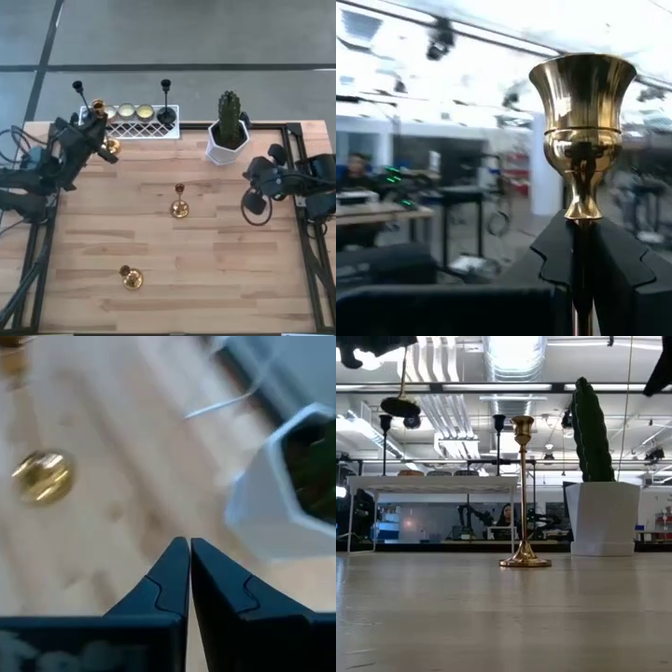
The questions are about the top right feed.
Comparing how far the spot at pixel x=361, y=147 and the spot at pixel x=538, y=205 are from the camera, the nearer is the spot at pixel x=361, y=147.
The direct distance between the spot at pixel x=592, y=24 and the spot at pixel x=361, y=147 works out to 322 centimetres.
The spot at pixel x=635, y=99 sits 456 centimetres from the camera.
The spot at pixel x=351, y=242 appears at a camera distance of 319 centimetres.
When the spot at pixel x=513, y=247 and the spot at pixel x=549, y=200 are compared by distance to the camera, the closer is the spot at pixel x=513, y=247.
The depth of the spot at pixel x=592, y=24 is 327 centimetres.
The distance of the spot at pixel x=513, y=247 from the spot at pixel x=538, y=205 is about 162 centimetres.
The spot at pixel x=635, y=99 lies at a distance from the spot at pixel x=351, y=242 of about 423 centimetres.
